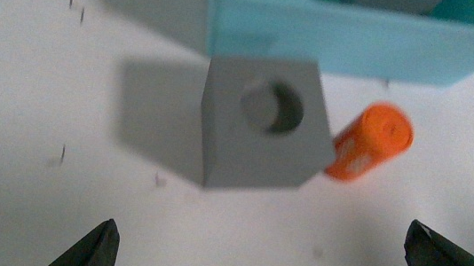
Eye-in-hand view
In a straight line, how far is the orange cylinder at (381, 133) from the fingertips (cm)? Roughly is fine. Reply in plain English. 21 cm away.
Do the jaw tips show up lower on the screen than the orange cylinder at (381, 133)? Yes.
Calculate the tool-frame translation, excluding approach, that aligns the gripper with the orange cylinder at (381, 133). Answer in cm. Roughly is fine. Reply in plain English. Move 12 cm right and 6 cm down.
